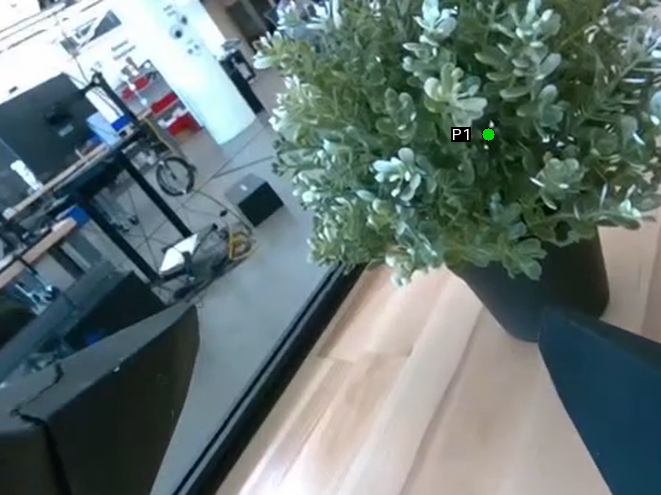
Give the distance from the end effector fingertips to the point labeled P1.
11.4 centimeters from the fingertips.
